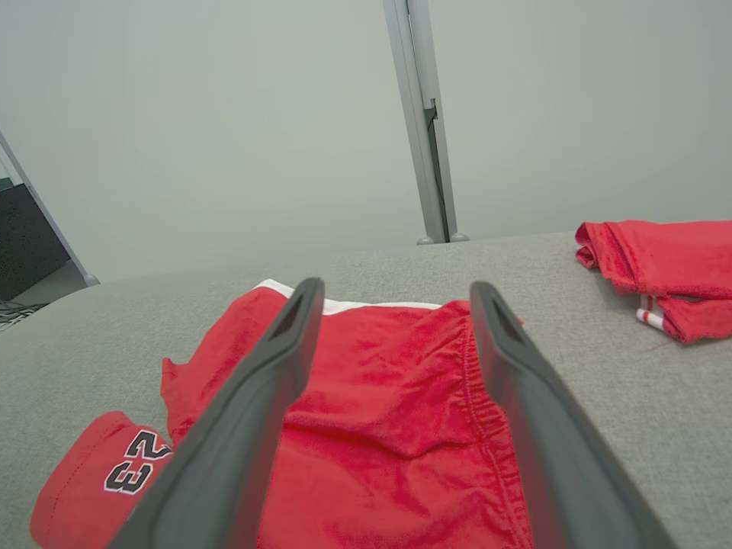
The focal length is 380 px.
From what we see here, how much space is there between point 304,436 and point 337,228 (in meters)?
0.618

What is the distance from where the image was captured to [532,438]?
6.5 cm

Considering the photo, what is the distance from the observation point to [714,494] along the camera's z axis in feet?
0.492

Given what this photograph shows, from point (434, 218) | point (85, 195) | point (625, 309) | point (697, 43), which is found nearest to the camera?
point (625, 309)

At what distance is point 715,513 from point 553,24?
62.3cm

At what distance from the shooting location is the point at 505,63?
1.850 ft

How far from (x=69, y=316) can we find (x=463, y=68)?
0.680 meters

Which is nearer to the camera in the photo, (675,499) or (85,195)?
(675,499)

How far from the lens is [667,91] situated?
0.515 m

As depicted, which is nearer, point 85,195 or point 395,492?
point 395,492

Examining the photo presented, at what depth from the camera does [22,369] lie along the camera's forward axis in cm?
41.2

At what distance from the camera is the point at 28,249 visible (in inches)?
76.32

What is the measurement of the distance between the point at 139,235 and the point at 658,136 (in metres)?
1.126

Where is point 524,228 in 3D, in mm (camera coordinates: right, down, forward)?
(305, -90, 692)

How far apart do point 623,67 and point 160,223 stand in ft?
3.267

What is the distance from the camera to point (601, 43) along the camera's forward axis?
512 mm

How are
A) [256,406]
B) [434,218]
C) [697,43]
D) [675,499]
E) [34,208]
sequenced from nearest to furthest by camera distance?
[256,406], [675,499], [697,43], [434,218], [34,208]

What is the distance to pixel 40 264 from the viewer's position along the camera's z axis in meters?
1.987

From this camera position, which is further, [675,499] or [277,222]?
[277,222]

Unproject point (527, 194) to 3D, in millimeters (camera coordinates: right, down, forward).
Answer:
(295, -148, 658)

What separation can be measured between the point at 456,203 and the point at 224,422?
2.269 ft

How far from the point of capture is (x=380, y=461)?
18.9 centimetres

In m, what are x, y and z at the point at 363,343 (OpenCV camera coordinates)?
(-0.002, 0.050, 0.276)
